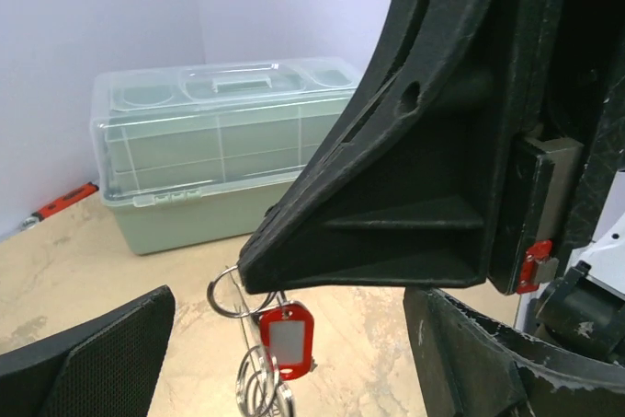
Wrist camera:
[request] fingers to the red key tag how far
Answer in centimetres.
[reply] 1.3
